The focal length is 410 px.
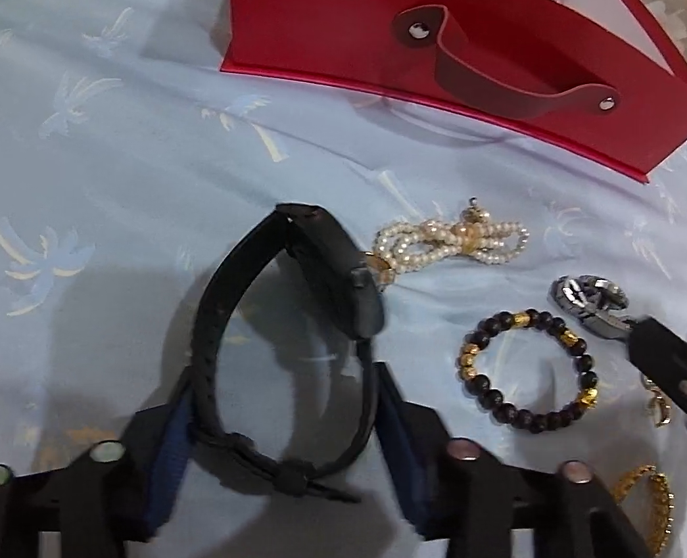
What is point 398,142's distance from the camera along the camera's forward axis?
0.629 ft

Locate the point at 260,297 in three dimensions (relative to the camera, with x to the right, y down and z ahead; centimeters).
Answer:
(-2.9, 0.6, 14.0)

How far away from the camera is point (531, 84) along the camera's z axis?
19.3 cm

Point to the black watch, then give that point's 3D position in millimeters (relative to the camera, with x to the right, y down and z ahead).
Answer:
[316, 275], at (-8, -1, 121)

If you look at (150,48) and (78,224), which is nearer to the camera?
(78,224)

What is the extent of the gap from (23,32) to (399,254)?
11.66 inches

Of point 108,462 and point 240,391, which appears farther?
point 240,391

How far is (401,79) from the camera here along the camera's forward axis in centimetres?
20.3

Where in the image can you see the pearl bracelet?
[454, 239]

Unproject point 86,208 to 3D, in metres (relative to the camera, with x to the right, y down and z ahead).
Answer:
(-0.103, -0.028, 0.138)

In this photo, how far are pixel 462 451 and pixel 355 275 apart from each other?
5.1 cm

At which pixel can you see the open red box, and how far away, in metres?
(428, 19), 0.162 metres

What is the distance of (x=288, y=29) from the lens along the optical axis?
6.88 inches

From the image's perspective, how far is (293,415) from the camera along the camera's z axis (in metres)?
0.12

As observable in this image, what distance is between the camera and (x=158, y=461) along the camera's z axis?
0.07 meters

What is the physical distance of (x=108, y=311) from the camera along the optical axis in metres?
0.12

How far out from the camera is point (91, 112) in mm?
159

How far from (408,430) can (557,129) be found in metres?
0.23

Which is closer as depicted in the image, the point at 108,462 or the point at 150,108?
the point at 108,462

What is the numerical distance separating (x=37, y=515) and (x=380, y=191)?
0.17 meters
